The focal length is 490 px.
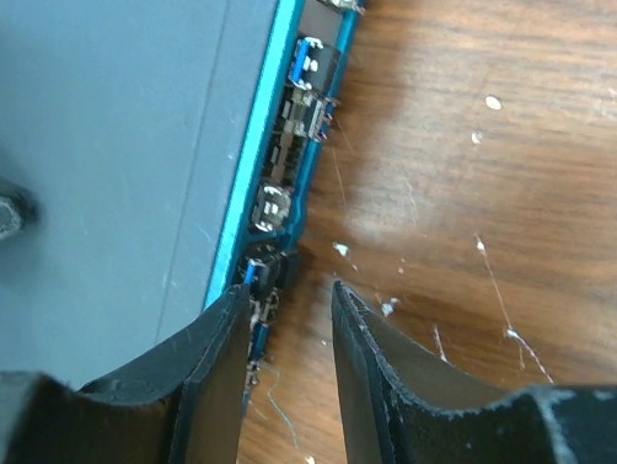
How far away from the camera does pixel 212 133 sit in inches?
5.49

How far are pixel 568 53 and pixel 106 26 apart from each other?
13.9 centimetres

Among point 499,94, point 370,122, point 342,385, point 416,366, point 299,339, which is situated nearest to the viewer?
point 416,366

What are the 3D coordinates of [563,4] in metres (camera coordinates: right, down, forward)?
(0.068, -0.061, 0.130)

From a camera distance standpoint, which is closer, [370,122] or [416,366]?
[416,366]

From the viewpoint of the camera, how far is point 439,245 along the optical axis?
0.507 ft

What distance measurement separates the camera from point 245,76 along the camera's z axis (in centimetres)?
13.1

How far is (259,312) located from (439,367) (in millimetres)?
87

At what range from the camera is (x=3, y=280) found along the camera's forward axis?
20.5 cm

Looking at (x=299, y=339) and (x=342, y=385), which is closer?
(x=342, y=385)

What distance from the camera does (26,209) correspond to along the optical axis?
18.8 centimetres

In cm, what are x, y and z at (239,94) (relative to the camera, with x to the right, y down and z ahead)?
(-1.9, -3.8, 13.3)

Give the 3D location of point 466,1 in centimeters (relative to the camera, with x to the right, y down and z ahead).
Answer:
(4.6, -6.7, 14.2)

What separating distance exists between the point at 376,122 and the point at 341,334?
7.5cm

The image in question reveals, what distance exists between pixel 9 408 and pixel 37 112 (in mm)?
177

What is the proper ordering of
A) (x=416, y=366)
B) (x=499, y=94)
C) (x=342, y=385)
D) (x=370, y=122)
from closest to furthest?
(x=416, y=366) → (x=342, y=385) → (x=499, y=94) → (x=370, y=122)

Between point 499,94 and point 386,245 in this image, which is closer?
point 499,94

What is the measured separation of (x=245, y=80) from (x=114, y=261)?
81 millimetres

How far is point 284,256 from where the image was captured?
0.161 meters

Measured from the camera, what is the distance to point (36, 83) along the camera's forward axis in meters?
0.177

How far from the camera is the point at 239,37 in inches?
5.14

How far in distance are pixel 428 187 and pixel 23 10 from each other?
0.160 meters

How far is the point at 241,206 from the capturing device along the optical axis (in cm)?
13.8
